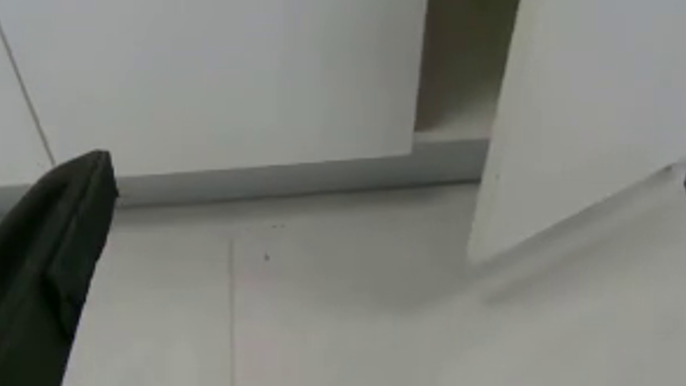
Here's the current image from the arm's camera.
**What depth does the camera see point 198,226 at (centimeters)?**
About 87.7 cm

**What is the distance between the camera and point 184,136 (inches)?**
About 30.2 in

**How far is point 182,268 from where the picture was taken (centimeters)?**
About 83.9 cm

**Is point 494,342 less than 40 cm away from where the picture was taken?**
No

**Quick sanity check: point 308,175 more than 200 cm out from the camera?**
No

